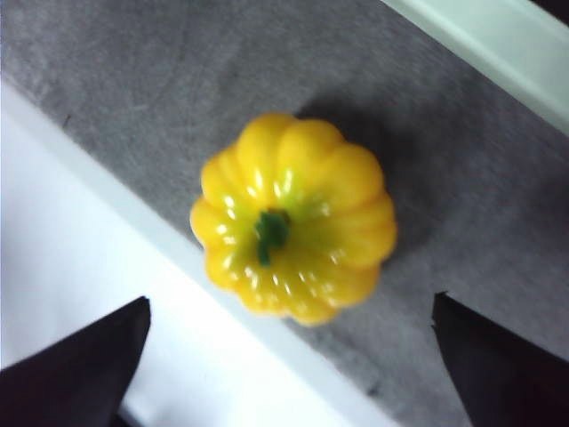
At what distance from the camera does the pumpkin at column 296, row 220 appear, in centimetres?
13.9
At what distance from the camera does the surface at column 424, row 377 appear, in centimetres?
19.0
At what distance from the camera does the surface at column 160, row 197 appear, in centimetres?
21.8
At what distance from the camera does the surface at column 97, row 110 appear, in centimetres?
22.0
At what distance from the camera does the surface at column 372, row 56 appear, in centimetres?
17.0
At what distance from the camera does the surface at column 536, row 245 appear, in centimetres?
16.4
